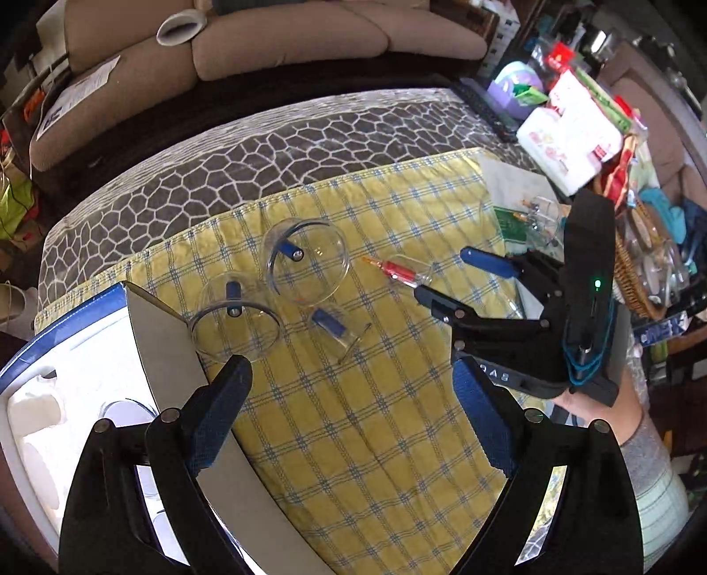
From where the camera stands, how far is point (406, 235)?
29.1 cm

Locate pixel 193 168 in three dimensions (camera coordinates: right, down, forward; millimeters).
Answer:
(-202, -150, 285)

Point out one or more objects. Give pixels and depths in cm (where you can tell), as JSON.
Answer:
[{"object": "red cup", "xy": [398, 277], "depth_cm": 25.5}, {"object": "basket", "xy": [636, 283]}, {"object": "open white box", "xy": [53, 398]}, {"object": "blue-plunger cups", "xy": [234, 319]}]

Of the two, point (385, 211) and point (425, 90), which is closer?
point (385, 211)

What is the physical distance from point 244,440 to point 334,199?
10.08 inches

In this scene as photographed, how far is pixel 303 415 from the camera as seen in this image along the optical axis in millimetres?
210

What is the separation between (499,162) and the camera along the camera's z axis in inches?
13.70

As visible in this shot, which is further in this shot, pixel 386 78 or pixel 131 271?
pixel 386 78

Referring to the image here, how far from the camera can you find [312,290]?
0.829 feet

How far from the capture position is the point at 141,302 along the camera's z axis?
0.139 metres

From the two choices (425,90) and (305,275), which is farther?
(425,90)

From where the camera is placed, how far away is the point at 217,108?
63.3 cm

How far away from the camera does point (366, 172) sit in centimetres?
31.4

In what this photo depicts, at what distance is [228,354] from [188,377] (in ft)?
0.177

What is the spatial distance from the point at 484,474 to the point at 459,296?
0.645ft

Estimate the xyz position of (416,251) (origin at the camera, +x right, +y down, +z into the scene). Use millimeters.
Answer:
(70, -36, 286)

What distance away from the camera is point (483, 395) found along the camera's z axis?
8.2 centimetres

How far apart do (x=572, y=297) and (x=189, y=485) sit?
170 mm
